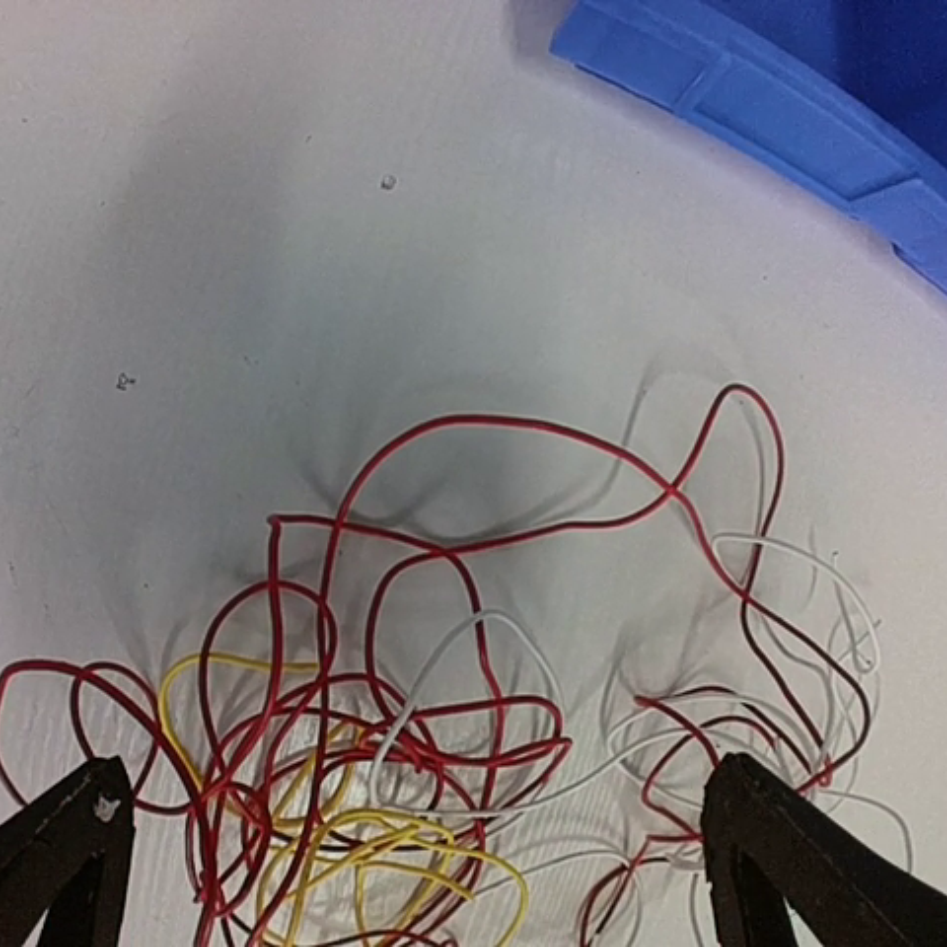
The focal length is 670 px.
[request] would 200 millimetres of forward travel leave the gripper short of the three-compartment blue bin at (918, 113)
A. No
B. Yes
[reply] A
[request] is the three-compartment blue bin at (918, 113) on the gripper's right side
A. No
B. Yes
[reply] B
